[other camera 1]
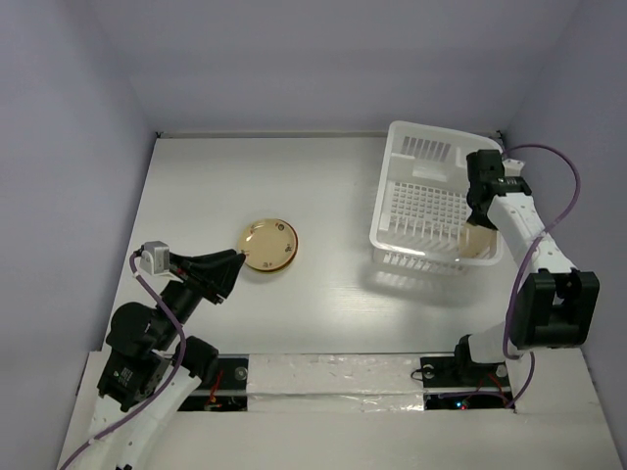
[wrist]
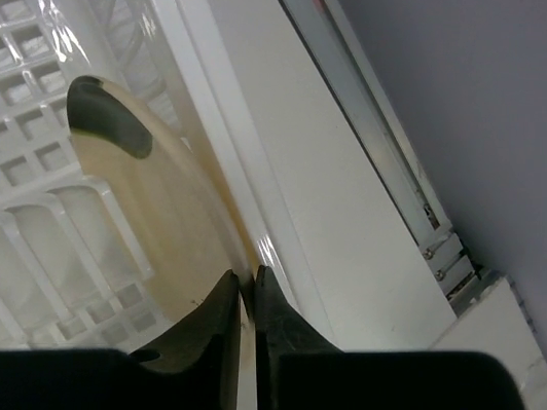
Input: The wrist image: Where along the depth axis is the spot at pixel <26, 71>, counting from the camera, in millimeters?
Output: 228 millimeters
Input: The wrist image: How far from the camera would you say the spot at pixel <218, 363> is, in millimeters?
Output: 89 millimeters
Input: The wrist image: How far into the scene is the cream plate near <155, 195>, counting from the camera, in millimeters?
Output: 172 millimeters
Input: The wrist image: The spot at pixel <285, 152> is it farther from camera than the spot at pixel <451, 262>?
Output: No
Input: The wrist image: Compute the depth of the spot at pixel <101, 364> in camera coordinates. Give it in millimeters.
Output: 36 millimeters
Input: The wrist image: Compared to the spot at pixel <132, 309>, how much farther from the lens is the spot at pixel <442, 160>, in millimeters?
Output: 91 millimeters
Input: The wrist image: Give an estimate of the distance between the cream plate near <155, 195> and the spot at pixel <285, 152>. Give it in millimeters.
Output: 149 millimeters
